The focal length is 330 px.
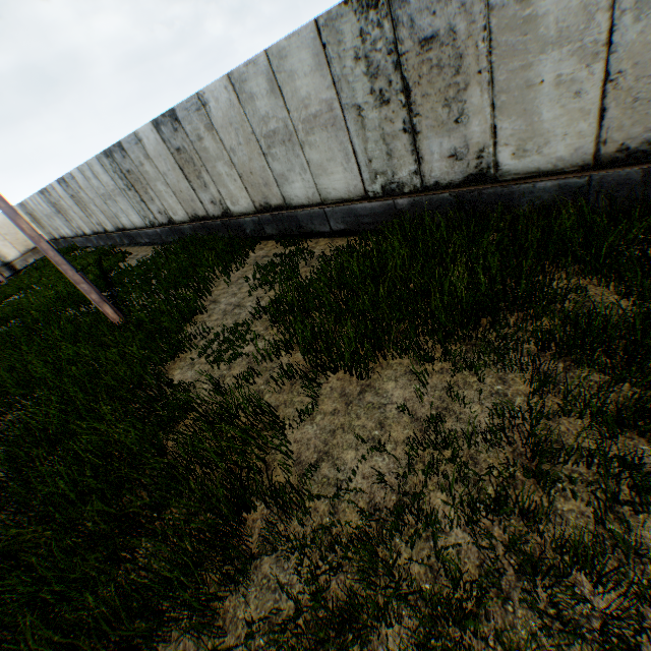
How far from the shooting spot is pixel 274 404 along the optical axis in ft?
15.0

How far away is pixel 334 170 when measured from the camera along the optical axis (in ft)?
22.3

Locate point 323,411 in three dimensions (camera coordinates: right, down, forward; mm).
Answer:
(-19, 1094, 4145)

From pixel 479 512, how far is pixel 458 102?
17.5 feet

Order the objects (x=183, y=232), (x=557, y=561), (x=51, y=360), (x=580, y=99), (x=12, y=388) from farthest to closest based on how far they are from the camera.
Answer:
(x=183, y=232)
(x=51, y=360)
(x=12, y=388)
(x=580, y=99)
(x=557, y=561)

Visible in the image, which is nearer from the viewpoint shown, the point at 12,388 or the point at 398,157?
the point at 398,157

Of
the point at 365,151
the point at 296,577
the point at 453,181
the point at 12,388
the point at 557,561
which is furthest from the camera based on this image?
the point at 12,388

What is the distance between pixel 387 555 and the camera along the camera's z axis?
108 inches

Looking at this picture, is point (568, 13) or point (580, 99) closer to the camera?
point (568, 13)

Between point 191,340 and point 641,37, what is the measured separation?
25.4 ft

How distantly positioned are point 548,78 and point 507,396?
4031 millimetres

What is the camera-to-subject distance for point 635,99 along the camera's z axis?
12.6 ft

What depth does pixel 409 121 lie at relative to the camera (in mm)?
5355

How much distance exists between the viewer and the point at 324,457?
3654 mm

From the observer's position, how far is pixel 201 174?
933cm

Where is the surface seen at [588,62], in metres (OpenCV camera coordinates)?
(3.11, -3.11, 3.84)

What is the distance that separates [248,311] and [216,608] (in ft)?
14.6

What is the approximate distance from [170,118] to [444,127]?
23.5 feet

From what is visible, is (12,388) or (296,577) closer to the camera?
(296,577)

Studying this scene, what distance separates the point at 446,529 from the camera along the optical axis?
274cm

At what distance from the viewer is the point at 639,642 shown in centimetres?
174

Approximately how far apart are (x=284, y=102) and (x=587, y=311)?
6.26 metres

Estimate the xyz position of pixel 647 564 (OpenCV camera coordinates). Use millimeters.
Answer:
(2160, 1600, 2184)
